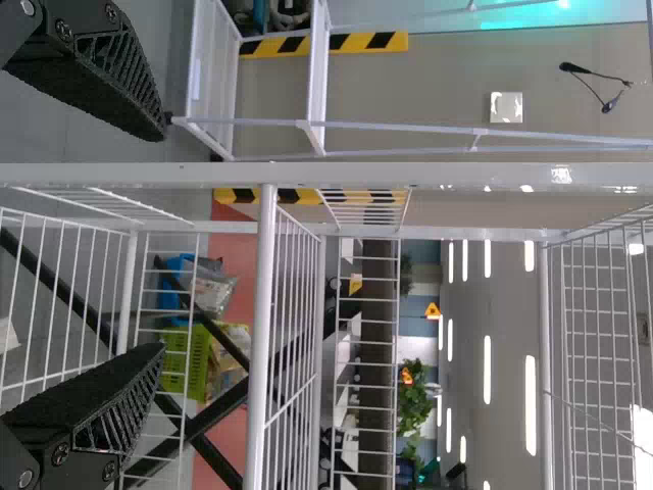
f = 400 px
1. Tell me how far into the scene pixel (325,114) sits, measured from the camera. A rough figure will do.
Pixel (325,114) sits about 164cm away.
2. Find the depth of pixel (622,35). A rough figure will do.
Its depth is about 150cm.
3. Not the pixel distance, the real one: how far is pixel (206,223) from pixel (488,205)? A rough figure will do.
It's about 133cm.
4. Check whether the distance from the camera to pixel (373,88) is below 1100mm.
no
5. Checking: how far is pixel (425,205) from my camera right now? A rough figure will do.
Looks like 166cm.
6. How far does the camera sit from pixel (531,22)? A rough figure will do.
Close to 158cm.
